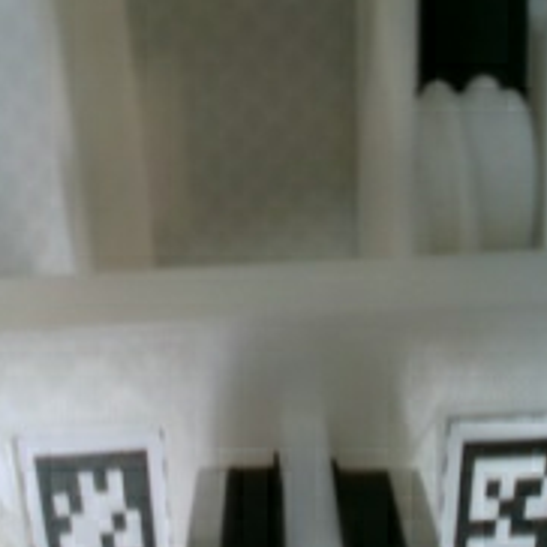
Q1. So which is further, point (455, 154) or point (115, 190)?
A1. point (115, 190)

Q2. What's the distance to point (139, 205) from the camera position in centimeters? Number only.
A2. 13.2

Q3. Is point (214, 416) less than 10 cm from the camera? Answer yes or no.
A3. Yes

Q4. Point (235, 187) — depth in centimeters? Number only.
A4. 13.2

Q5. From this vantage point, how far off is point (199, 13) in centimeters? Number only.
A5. 12.1

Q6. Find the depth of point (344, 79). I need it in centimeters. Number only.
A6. 12.5

